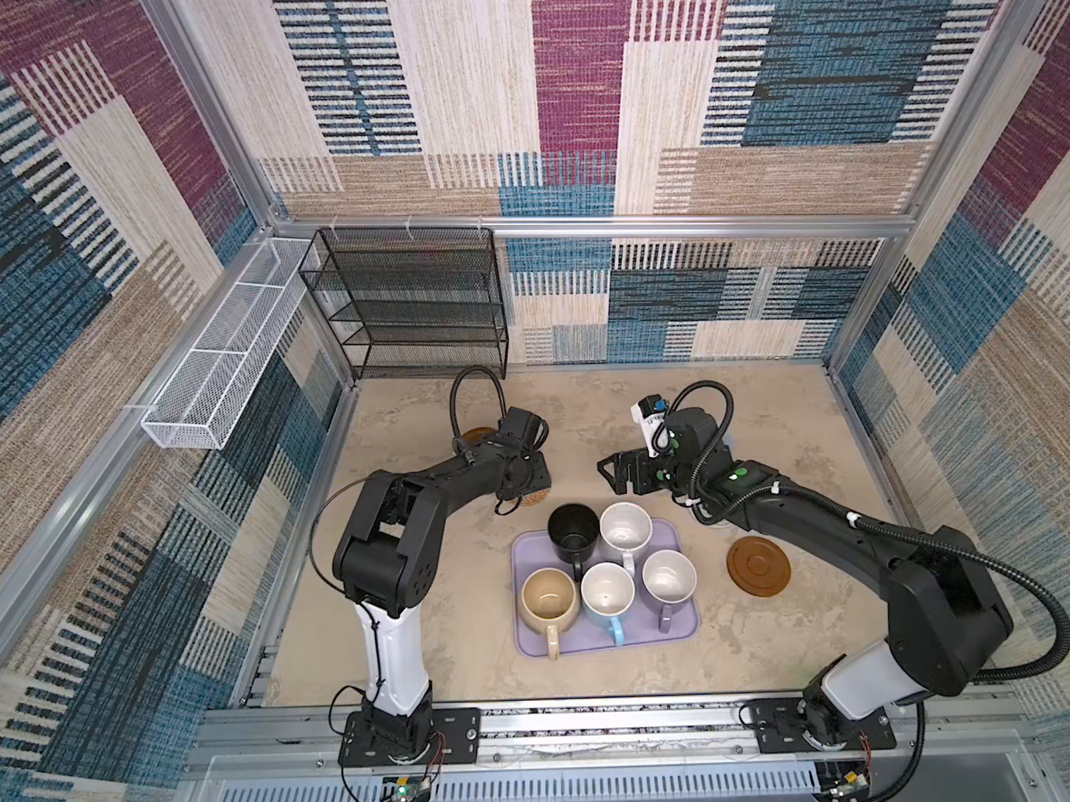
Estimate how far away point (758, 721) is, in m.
0.75
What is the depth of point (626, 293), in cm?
111.9
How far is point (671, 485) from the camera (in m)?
0.74
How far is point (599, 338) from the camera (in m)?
1.22
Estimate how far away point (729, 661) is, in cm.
82.0
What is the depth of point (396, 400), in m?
1.17
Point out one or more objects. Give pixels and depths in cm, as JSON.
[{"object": "white speckled mug", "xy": [626, 527], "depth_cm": 93.9}, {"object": "black mug", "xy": [574, 532], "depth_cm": 93.1}, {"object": "brown wooden coaster", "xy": [760, 567], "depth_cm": 90.2}, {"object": "black wire mesh shelf", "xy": [401, 303], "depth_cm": 112.1}, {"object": "beige mug", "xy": [549, 597], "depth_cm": 86.9}, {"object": "white mug blue handle", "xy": [608, 591], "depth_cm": 86.8}]
